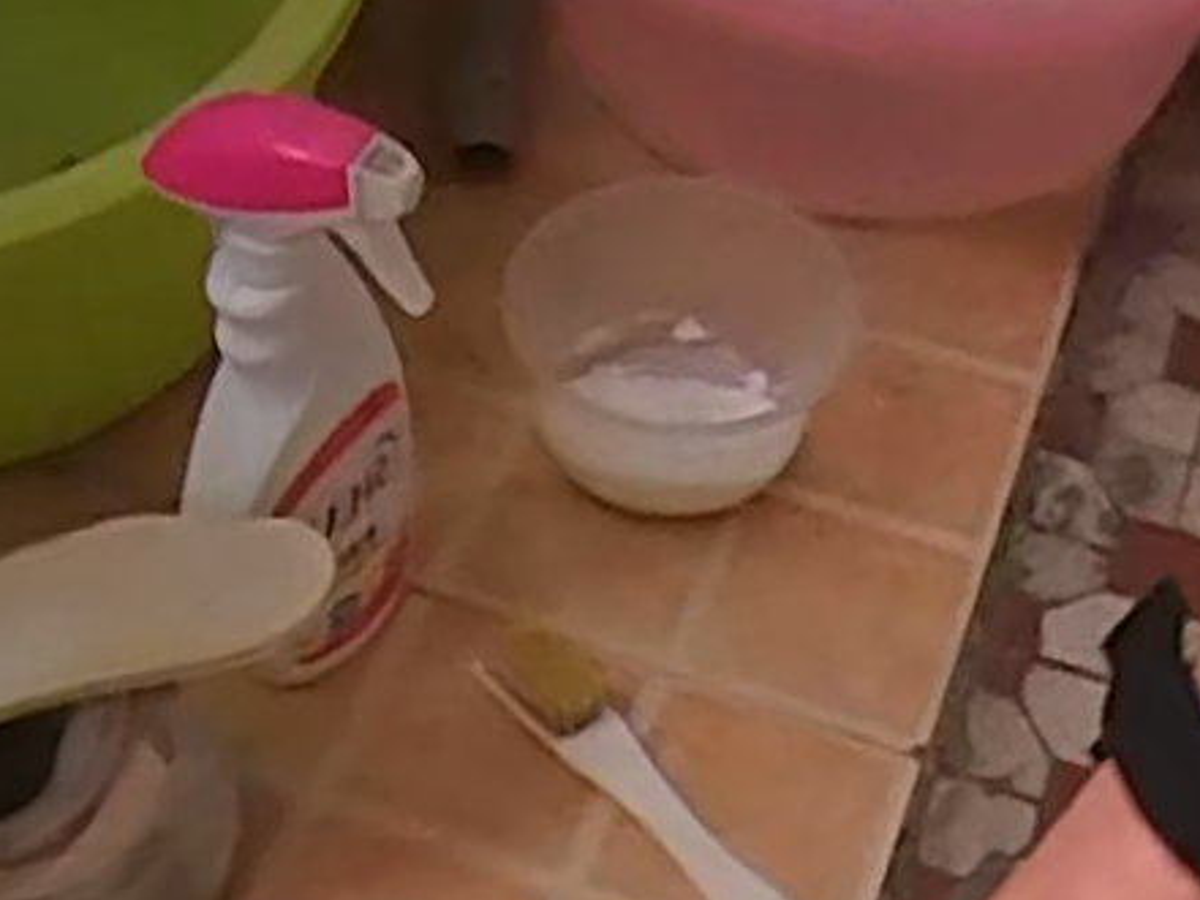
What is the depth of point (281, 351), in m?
0.605
